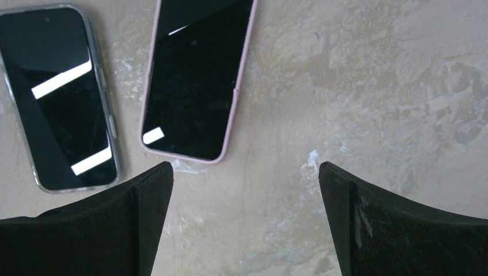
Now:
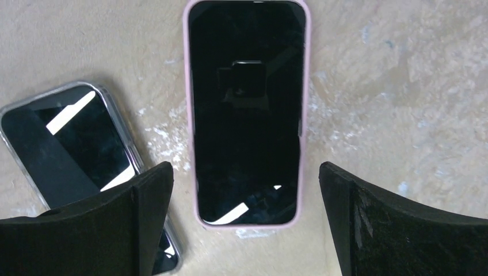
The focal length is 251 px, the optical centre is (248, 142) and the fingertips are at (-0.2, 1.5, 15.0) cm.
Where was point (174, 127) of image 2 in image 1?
[138, 63]
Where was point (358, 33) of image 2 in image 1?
[295, 21]
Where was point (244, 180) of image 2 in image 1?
[184, 116]
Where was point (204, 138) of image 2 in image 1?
[159, 74]
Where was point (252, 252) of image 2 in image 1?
[182, 186]
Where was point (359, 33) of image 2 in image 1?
[295, 22]
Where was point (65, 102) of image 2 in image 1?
[53, 20]
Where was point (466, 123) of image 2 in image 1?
[368, 111]
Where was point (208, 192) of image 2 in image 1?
[152, 119]
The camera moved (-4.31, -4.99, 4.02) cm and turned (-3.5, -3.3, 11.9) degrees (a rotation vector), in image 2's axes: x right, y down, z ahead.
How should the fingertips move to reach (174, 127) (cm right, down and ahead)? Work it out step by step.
Match in image 1: (138, 63)
Lens distortion: small
With the camera's turn undone = (138, 63) rotated by (3.5, 3.3, -11.9) degrees = (138, 71)
Parallax in y = 71 − 127 = -56 px
Pixels from centre = 71 − 142 = -71 px
Depth = (focal length × move down − pixels from centre × move ahead) / parallax = (251 × (-4.99) − (-71) × 4.02) / (-56) = (-1252.49 − (-285.42)) / (-56) = -967.07 / (-56) = 17.3 cm
Right of the camera = (x − centre x) × depth / focal length = (174 − 248) × 17.3 / 251 = -5.1 cm
Down from the camera = (y − centre y) × depth / focal length = (127 − 142) × 17.3 / 251 = -1.0 cm
Offset = (right, down, depth) − fingertips = (-5.1, -1.0, 17.3) − (-0.2, 1.5, 15.0) = (-4.9, -2.5, 2.3) cm
If I closed now, would that point be between the fingertips? no
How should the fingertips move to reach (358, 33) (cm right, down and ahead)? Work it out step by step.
Match in image 1: (295, 21)
Lens distortion: small
With the camera's turn undone = (295, 21) rotated by (3.5, 3.3, -11.9) degrees = (283, -9)
Parallax in x = 283 − 358 = -75 px
Pixels from centre = 283 − 248 = 35 px
Depth = (focal length × move right − pixels from centre × move ahead) / parallax = (251 × (-4.31) − 35 × 4.02) / (-75) = (-1081.81 − 140.7) / (-75) = -1222.51 / (-75) = 16.3 cm
Right of the camera = (x − centre x) × depth / focal length = (358 − 248) × 16.3 / 251 = 7.1 cm
Down from the camera = (y − centre y) × depth / focal length = (33 − 142) × 16.3 / 251 = -7.1 cm
Offset = (right, down, depth) − fingertips = (7.1, -7.1, 16.3) − (-0.2, 1.5, 15.0) = (7.3, -8.6, 1.3) cm
If I closed now, would that point be between the fingertips? no
